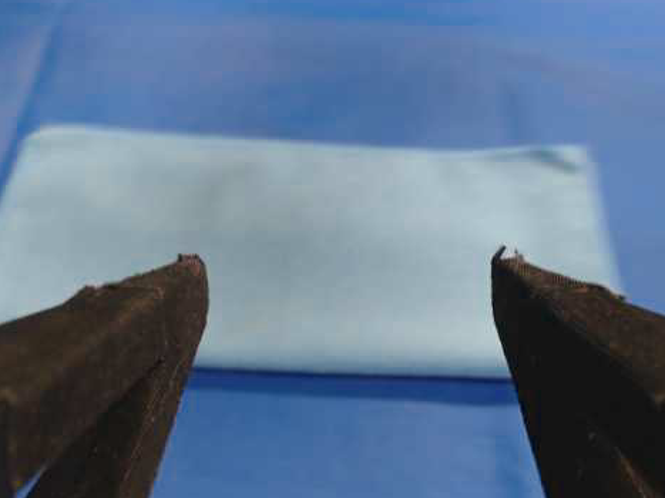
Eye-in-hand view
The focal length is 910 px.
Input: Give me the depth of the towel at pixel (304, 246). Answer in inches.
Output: Its depth is about 16.3 in.
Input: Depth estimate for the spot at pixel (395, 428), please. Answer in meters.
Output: 0.355 m.
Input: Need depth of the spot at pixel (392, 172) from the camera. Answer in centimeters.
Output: 45.4 cm or so.
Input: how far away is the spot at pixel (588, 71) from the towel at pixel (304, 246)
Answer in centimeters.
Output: They're about 21.8 cm apart.
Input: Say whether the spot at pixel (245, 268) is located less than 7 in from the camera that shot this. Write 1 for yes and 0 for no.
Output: 0
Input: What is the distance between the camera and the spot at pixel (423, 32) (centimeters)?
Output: Its depth is about 54.4 cm.
